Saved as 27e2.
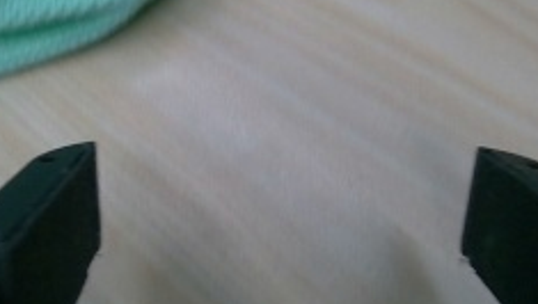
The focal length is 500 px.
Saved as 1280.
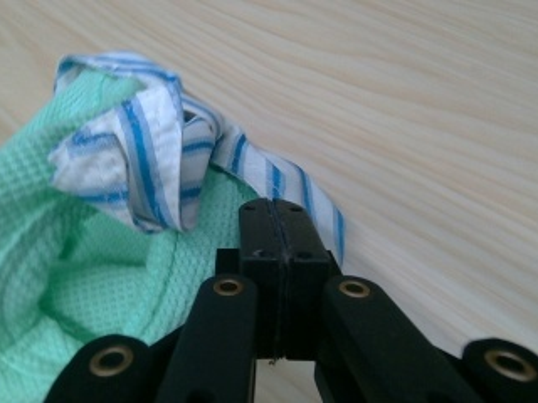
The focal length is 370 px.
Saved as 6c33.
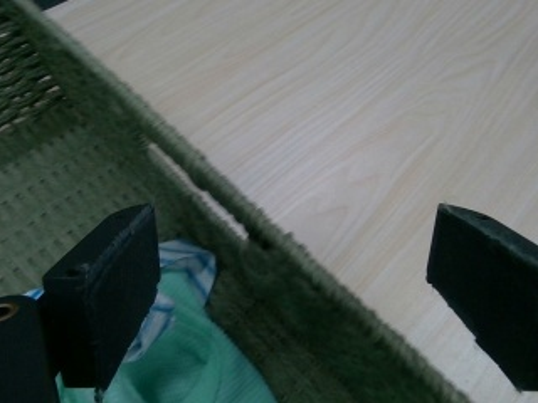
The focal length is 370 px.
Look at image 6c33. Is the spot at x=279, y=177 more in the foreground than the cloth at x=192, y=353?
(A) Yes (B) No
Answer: (B) No
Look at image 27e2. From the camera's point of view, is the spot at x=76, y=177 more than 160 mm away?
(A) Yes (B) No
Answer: (B) No
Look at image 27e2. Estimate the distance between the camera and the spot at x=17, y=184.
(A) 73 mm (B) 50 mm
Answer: (A) 73 mm
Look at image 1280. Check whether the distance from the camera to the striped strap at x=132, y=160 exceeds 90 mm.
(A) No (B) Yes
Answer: (B) Yes
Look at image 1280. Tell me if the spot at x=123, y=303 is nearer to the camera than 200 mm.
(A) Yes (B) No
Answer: (A) Yes
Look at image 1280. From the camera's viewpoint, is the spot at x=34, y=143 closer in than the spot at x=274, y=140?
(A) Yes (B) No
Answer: (A) Yes
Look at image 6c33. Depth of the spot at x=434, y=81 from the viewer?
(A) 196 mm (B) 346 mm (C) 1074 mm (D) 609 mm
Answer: (B) 346 mm
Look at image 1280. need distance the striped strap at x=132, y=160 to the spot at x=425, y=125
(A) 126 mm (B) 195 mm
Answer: (A) 126 mm
